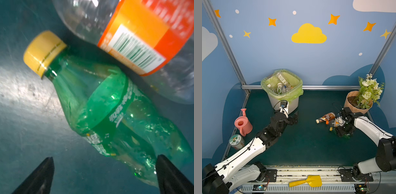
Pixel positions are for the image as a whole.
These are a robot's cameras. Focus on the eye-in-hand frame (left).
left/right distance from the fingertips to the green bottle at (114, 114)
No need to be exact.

1 centimeter right or so.

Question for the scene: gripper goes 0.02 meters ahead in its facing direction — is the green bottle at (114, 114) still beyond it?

no

